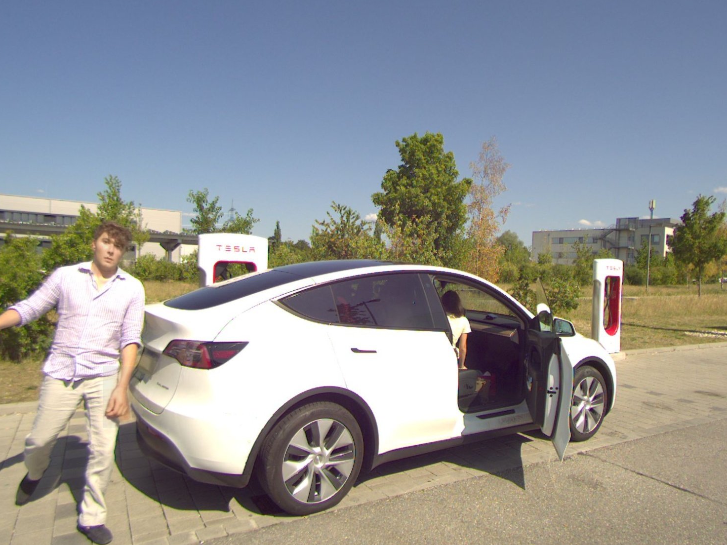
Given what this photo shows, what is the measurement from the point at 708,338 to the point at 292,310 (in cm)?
1183

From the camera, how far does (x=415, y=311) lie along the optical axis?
3.76 meters

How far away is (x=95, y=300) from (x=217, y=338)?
0.78 meters

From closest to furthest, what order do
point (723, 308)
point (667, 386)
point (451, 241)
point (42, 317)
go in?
point (42, 317)
point (667, 386)
point (451, 241)
point (723, 308)

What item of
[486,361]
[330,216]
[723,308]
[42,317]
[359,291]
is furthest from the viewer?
[330,216]

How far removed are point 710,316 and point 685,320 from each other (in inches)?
117

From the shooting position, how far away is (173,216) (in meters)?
66.3

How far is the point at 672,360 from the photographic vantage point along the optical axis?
347 inches

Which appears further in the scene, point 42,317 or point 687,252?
point 687,252

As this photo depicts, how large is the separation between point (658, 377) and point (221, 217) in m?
7.16

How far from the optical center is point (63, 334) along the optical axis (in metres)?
2.87

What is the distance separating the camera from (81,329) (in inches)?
115

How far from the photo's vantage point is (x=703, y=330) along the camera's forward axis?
12.7m

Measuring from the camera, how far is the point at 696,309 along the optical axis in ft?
63.4

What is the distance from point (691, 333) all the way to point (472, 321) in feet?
34.5

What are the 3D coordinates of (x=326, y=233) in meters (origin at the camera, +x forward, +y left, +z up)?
(34.80, 2.62, 2.67)

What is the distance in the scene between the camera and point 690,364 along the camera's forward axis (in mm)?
8499

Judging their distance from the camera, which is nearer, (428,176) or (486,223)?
(428,176)

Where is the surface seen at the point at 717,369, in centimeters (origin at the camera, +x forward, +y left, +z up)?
(828, -605, -158)

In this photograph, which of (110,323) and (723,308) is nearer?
(110,323)

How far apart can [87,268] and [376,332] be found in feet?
6.26

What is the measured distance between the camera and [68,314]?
9.54 ft

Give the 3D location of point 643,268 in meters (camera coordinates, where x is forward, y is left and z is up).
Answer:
(58.89, -33.94, 0.42)
